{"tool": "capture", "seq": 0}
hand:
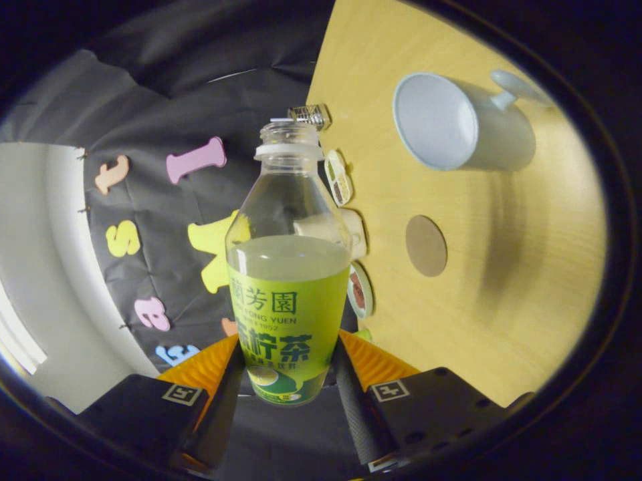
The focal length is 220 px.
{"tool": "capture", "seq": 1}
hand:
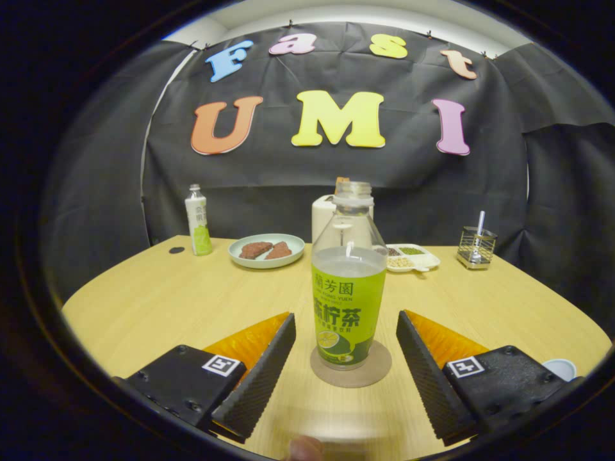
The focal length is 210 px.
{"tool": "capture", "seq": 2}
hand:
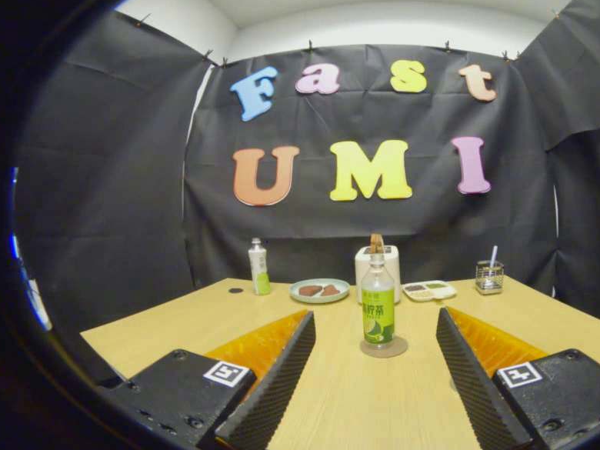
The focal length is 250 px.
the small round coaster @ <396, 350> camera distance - 367 millimetres
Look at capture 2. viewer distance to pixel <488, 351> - 73 millimetres
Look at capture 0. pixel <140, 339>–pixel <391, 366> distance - 1507 millimetres
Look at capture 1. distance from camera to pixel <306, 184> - 703 millimetres
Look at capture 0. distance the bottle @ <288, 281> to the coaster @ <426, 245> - 307 millimetres
